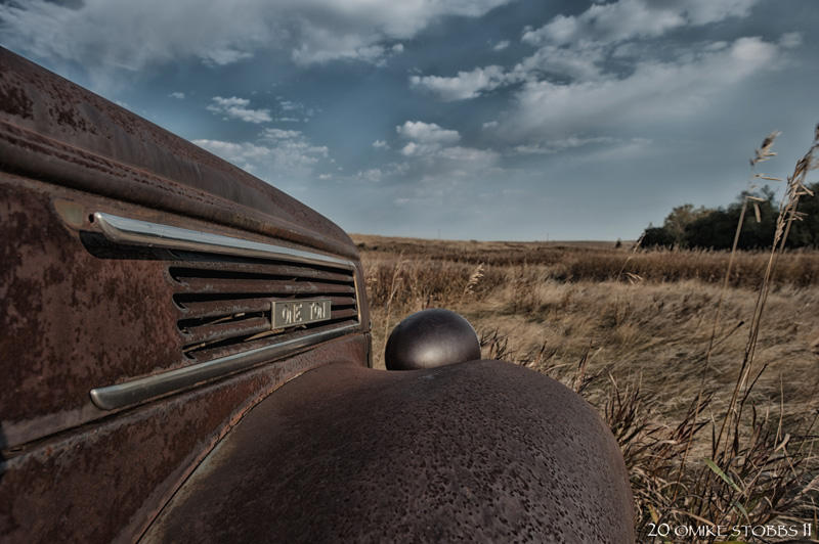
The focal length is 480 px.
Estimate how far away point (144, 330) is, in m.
0.556
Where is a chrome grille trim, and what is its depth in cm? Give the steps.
Location: (205, 371)
Edge pixels: (94, 402), (358, 326)
Apparent size = sqrt((358 - 94)^2 + (402 - 326)^2) = 275 px
True size: about 33.7 cm
Distance = focal length * true size / apparent size = 480 * 33.7 / 275 = 58.8 cm
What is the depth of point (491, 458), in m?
0.564
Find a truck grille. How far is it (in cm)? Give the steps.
Location: (250, 300)
Edge pixels: (178, 310), (354, 289)
Apparent size = sqrt((354 - 178)^2 + (310 - 289)^2) = 177 px
True size: about 26.9 cm
Distance = focal length * true size / apparent size = 480 * 26.9 / 177 = 72.9 cm
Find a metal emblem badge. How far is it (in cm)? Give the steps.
Location: (299, 312)
Edge pixels: (272, 316), (329, 308)
Apparent size = sqrt((329 - 272)^2 + (316 - 308)^2) = 58 px
True size: about 10.6 cm
Distance = focal length * true size / apparent size = 480 * 10.6 / 58 = 87.7 cm
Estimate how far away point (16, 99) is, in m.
0.461
